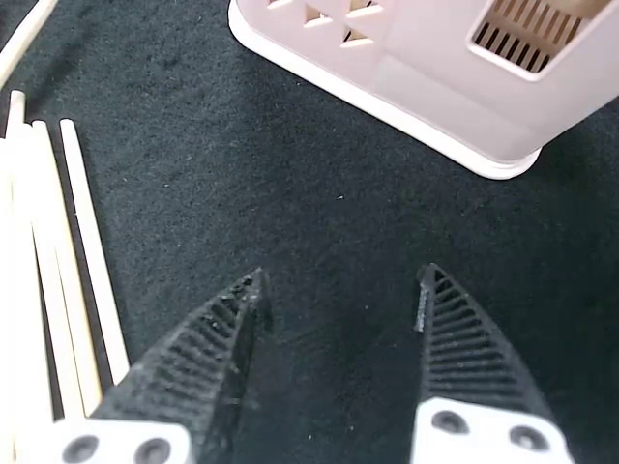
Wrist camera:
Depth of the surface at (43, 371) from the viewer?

~15.2 cm.

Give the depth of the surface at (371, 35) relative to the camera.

~15.4 cm.

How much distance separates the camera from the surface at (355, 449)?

~15.6 cm.

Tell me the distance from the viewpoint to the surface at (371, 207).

~17.8 cm.

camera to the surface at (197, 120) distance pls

~18.1 cm.

